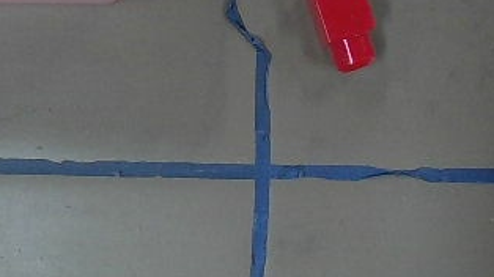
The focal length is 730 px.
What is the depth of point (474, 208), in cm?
50.4
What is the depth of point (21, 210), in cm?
49.0
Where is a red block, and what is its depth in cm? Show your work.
Position in the image: (343, 19)
Endpoints: (320, 30), (373, 13)
Size in pixels = sqrt((373 - 320)^2 + (30 - 13)^2) = 56 px
Actual size ≈ 3.4 cm
Depth = focal length * actual size / size in pixels = 730 * 3.4 / 56 = 44.3 cm
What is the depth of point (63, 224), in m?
0.493
